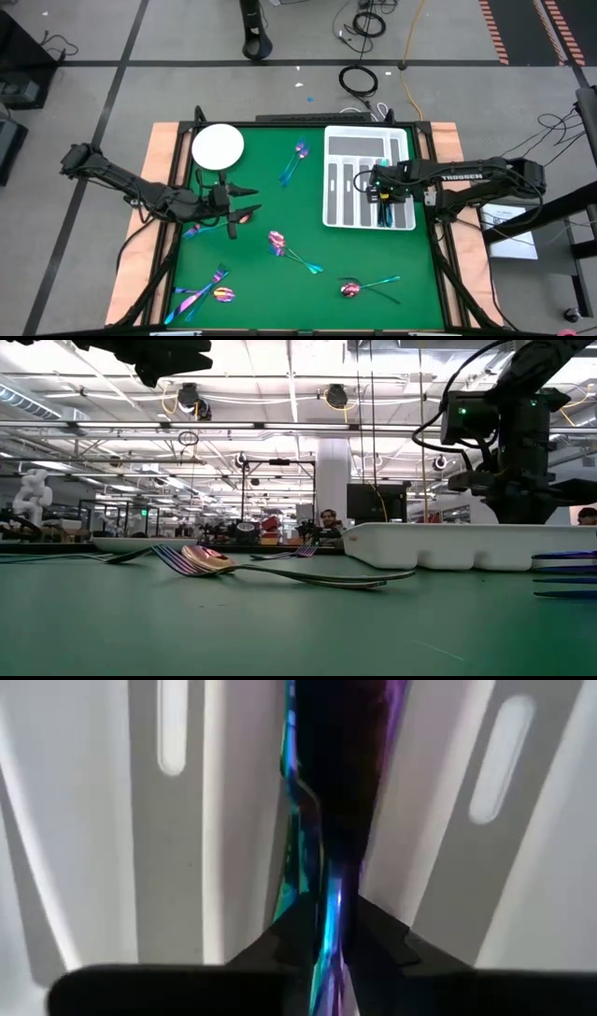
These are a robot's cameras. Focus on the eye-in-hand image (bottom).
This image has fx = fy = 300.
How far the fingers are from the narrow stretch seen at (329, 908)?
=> roughly 1.5 cm
